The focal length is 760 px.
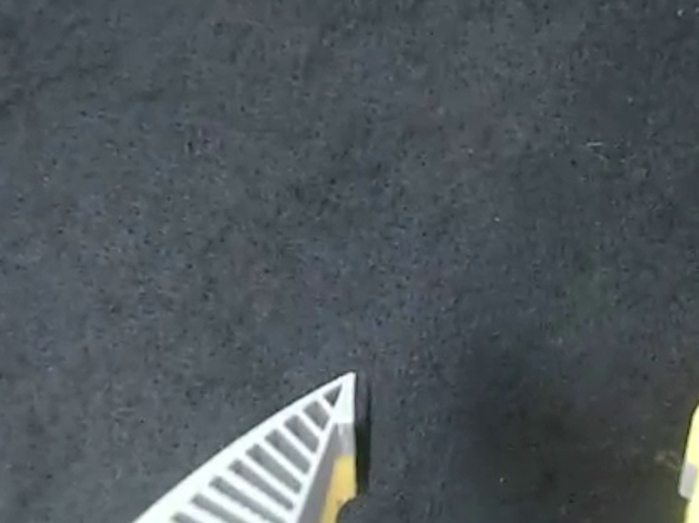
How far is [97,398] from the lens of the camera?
0.166 m

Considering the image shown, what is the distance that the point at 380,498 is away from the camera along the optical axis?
6.16 inches

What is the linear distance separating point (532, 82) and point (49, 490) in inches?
5.28

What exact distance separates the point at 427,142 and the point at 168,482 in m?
0.090

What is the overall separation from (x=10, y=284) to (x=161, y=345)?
36 millimetres

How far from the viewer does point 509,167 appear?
0.523ft

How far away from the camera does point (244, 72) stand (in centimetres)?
16.9

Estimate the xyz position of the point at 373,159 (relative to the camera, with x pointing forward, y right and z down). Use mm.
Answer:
(164, 5, -22)

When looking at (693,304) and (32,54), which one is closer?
(693,304)

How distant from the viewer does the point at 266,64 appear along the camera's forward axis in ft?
0.553

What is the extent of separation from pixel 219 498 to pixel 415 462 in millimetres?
66

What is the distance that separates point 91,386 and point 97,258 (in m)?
0.028

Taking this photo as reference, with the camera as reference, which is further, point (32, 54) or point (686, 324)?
point (32, 54)

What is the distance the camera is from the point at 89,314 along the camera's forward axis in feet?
0.552

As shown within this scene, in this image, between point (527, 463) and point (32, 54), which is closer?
point (527, 463)

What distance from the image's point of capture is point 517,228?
0.158 m

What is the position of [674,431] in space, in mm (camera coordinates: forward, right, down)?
(150, 66, 35)

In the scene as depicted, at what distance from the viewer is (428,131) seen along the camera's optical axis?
0.162 metres

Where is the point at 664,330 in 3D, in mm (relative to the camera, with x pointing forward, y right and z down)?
(152, 65, 14)

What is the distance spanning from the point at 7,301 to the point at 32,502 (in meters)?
0.043

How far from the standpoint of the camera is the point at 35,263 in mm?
171
